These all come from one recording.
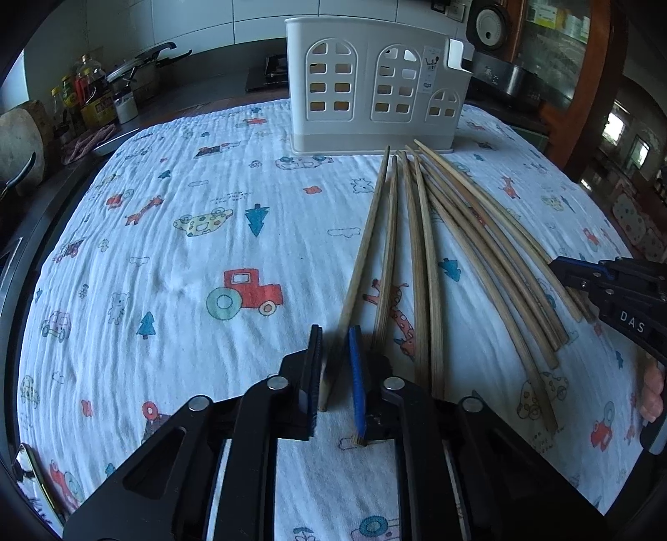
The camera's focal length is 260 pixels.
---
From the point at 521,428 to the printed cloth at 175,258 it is 0.244m.
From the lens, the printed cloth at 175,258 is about 0.155m away.
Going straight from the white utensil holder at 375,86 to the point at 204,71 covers 0.932m.
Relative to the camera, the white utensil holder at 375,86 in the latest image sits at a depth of 0.189m.
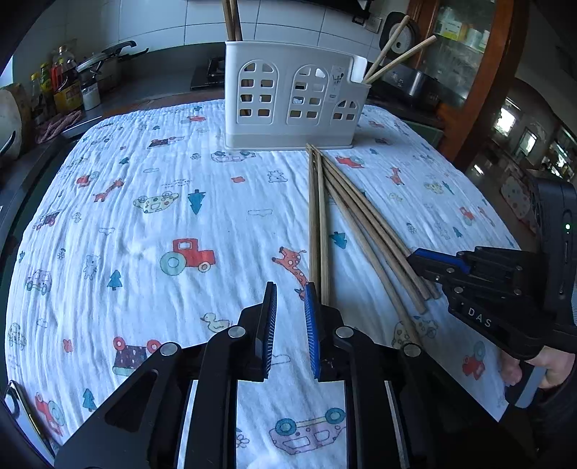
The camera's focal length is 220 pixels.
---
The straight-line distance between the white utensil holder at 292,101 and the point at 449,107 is 1.082m.
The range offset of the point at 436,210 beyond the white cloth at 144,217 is 0.074m.
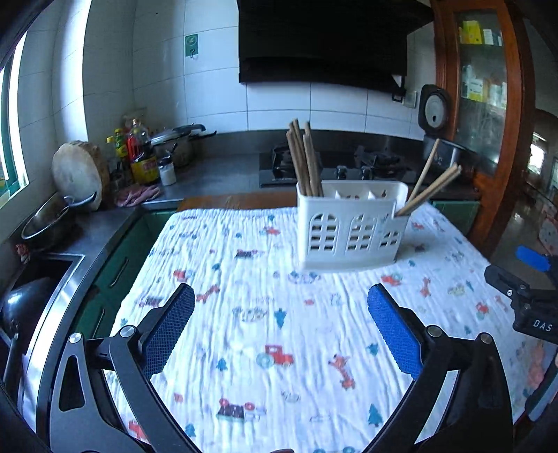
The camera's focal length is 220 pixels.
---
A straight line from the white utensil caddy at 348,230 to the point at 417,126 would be 1.242m long.
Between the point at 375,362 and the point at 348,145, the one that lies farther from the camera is the point at 348,145.
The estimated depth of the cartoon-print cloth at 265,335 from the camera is 0.264m.
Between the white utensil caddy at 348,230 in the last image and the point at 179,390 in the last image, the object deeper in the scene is the white utensil caddy at 348,230 in the last image.
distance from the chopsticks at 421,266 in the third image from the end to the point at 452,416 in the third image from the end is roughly 0.104m
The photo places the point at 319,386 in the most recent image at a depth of 0.199m.
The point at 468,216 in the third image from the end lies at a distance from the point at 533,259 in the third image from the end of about 0.067m.
